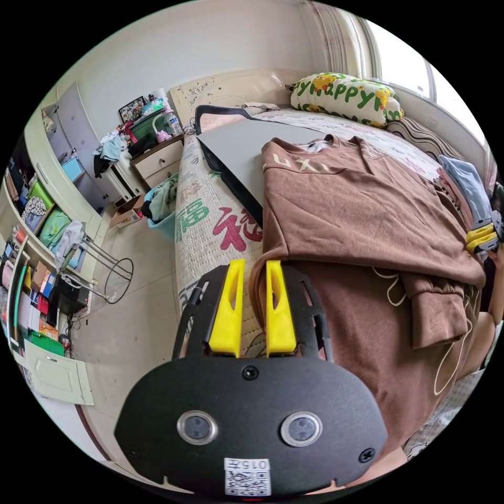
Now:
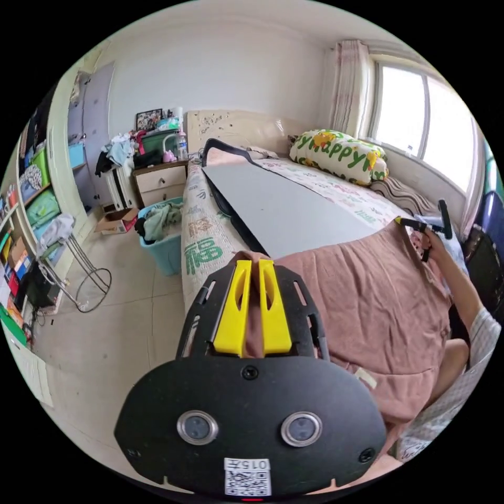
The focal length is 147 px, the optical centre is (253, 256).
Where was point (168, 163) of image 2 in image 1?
[164, 142]
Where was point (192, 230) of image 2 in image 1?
[183, 196]
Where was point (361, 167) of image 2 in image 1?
[373, 106]
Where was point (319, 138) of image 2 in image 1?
[319, 81]
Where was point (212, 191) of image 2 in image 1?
[205, 154]
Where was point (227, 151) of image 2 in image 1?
[220, 114]
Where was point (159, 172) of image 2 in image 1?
[157, 154]
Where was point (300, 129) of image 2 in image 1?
[296, 77]
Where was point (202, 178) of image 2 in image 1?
[196, 145]
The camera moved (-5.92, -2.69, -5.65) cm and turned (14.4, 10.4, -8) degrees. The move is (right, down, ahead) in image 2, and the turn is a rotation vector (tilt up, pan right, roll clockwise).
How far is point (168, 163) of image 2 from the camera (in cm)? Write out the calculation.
Match in image 1: (164, 142)
Lens distortion: too large to triangulate
Estimated depth ≈ 114.3 cm
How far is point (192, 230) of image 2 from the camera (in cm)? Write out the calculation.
Match in image 1: (183, 196)
Lens distortion: too large to triangulate
Estimated depth ≈ 41.5 cm
